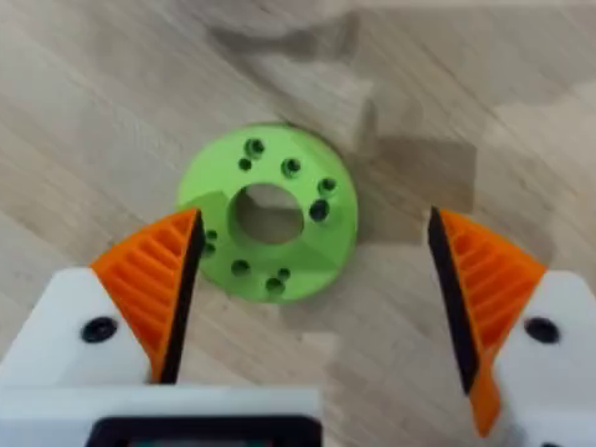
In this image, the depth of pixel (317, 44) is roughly 0.215 m.
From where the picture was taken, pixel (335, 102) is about 0.222 m away.
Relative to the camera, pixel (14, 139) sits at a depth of 0.245 m.
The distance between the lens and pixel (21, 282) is 0.269 m.
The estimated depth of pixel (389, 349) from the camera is 0.256 m.
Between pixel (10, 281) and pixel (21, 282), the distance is 0.007 m.
